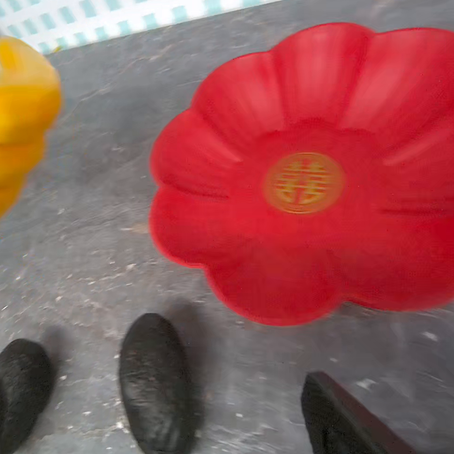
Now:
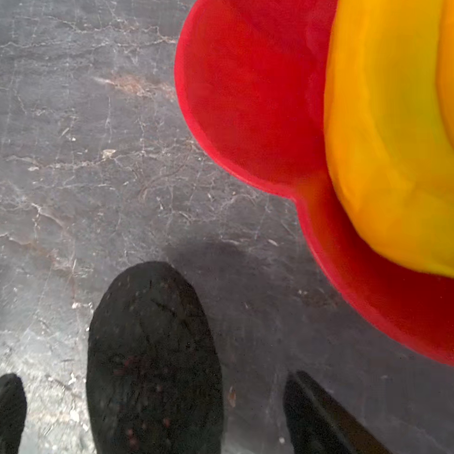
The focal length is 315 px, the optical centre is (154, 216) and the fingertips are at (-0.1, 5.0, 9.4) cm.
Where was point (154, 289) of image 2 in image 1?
[148, 324]
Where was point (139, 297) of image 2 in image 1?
[141, 330]
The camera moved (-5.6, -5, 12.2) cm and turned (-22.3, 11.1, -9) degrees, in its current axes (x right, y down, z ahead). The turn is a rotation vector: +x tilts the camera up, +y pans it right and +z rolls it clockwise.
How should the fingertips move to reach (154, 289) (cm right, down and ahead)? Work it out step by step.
Match in image 1: (148, 324)
Lens distortion: small, but non-square pixels can throw off triangulation
Depth by eye ≈ 11.6 cm
Right of the camera ≈ 0.0 cm
Down from the camera ≈ 2.5 cm
From the fingertips = (right, down, depth) − fingertips = (0.0, 2.5, 11.6) − (-0.1, 5.0, 9.4) = (0.1, -2.5, 2.2) cm
Between the fingers? no
